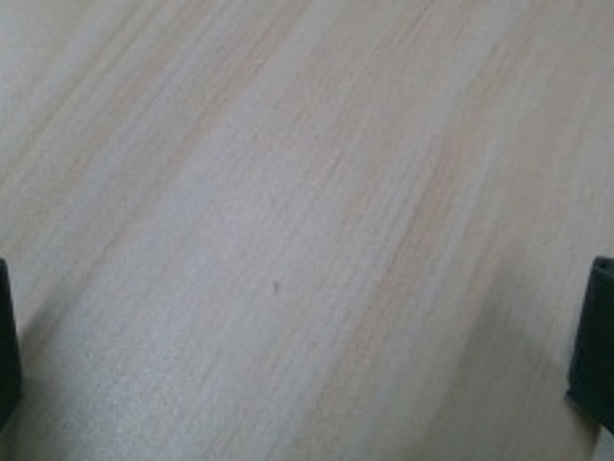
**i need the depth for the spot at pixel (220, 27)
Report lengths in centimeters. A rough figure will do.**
Maybe 14 centimeters.

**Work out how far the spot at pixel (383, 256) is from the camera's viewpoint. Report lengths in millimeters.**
Close to 114 millimeters.

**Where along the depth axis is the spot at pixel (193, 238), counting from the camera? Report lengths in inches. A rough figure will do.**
I'd estimate 4 inches.

